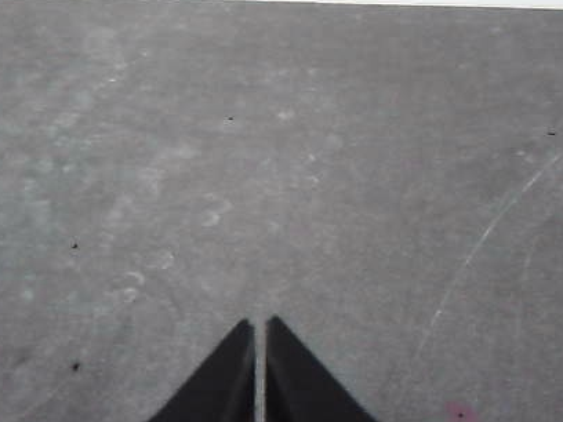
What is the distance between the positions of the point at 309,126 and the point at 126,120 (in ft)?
0.443

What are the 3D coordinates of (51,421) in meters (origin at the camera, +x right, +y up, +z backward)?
(-0.089, -0.082, -0.243)

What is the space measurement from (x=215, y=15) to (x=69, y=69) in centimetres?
18.6

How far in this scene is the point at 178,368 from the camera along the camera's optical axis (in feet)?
0.870

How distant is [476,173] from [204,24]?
1.136 feet

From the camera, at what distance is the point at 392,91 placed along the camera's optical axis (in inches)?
19.68

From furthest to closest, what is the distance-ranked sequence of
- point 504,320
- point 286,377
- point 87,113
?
point 87,113
point 504,320
point 286,377

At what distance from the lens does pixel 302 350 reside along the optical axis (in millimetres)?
107

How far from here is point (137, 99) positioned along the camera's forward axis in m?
0.481

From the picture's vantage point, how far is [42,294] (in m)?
0.300

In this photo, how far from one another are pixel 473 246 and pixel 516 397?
0.323 feet

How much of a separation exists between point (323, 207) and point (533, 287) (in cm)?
11.9

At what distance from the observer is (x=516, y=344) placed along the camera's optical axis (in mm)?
284

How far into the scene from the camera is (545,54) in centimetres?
56.5

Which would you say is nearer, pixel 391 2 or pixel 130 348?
pixel 130 348

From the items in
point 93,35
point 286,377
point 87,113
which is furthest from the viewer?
point 93,35

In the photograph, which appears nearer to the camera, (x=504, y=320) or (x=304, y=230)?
(x=504, y=320)

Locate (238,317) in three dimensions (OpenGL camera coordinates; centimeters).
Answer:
(-2.0, -5.0, -29.1)

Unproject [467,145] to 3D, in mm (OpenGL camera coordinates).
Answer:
(126, 45, -429)

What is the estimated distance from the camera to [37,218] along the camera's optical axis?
1.149 ft

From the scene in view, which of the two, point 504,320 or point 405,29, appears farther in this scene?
point 405,29

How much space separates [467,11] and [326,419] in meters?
0.654

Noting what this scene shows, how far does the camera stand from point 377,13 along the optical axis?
0.656m
